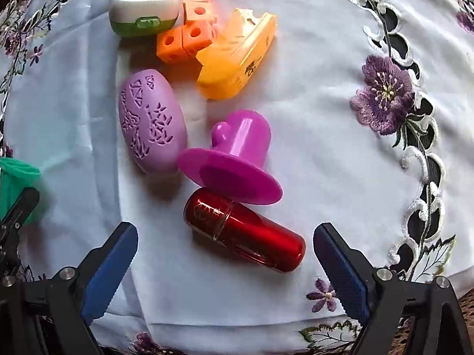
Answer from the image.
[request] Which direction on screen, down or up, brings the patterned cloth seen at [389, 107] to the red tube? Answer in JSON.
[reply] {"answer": "down"}
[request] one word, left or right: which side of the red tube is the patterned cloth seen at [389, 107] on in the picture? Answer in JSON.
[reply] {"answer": "right"}
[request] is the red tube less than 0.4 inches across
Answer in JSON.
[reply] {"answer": false}
